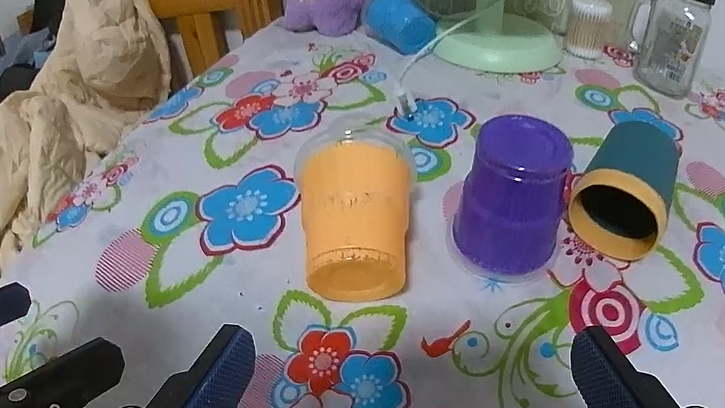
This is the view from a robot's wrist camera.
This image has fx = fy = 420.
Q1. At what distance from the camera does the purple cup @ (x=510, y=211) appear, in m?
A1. ~0.217 m

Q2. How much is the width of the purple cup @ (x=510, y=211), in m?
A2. ~0.058 m

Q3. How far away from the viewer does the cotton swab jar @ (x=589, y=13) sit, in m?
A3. ~0.446 m

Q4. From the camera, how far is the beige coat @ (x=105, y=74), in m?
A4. ~0.542 m

